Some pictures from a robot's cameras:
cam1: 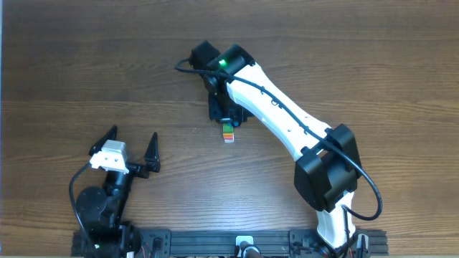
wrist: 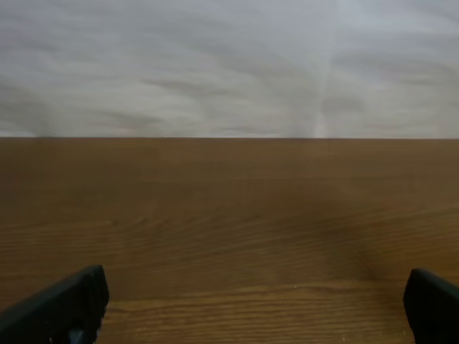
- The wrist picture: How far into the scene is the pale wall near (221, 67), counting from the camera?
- 23.1 inches
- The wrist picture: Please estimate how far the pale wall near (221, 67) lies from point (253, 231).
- 13.3 inches
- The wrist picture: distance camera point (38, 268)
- 13.3 inches
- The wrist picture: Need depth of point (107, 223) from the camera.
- 15.8 inches
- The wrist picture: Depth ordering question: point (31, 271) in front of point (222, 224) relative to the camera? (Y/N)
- Y
